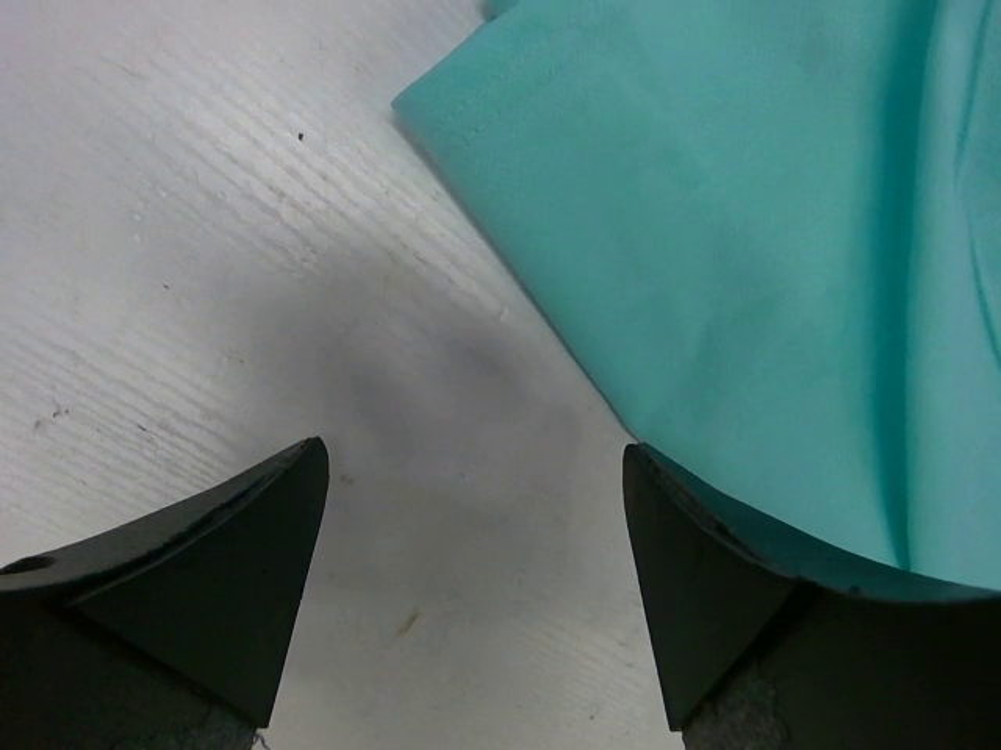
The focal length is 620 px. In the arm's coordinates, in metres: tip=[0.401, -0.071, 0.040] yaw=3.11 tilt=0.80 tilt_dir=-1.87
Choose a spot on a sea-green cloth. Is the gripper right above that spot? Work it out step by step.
Sea-green cloth: pixel (739, 194)
Going straight down, the gripper lands at: (458, 433)
Offset right in the picture ≈ 0.083 m
Offset up in the picture ≈ 0.069 m
Picture right, in the arm's axes = (cos(yaw), sin(yaw)) = (cos(3.11), sin(3.11)) = (-1.000, 0.032)
Picture up, in the arm's axes = (-sin(yaw), cos(yaw)) = (-0.032, -1.000)
Move = offset right * picture right + offset up * picture up = 0.083 * (-1.000, 0.032) + 0.069 * (-0.032, -1.000) = (-0.085, -0.066) m
New position = tip + move = (0.401, -0.071) + (-0.085, -0.066) = (0.316, -0.137) m
Length of the move = sqrt((-0.085)^2 + (-0.066)^2) = 0.108 m
Lined up (within 0.02 m)? 0.108 >= 0.02, so no
